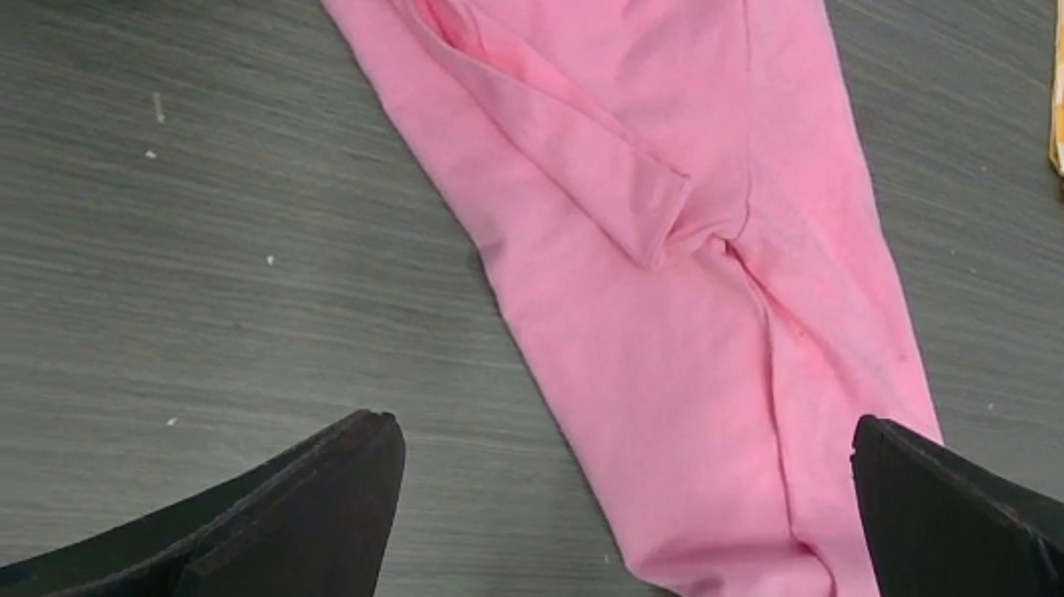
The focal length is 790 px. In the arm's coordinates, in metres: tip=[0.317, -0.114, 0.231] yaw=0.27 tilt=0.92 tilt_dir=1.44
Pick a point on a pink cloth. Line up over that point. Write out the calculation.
Pink cloth: pixel (590, 33)
Going straight down, the gripper lands at: (403, 350)
Offset right in the picture ~ 0.085 m
Offset up in the picture ~ 0.146 m
Picture right, in the arm's axes = (cos(yaw), sin(yaw)) = (cos(0.27), sin(0.27)) = (0.964, 0.267)
Picture up, in the arm's axes = (-sin(yaw), cos(yaw)) = (-0.267, 0.964)
Move = offset right * picture right + offset up * picture up = 0.085 * (0.964, 0.267) + 0.146 * (-0.267, 0.964) = (0.043, 0.163) m
Target = tip + move = (0.317, -0.114) + (0.043, 0.163) = (0.360, 0.049) m
Length of the move = sqrt(0.043**2 + 0.163**2) = 0.169 m
Already lined up (within 0.02 m)? 0.169 >= 0.02, so no
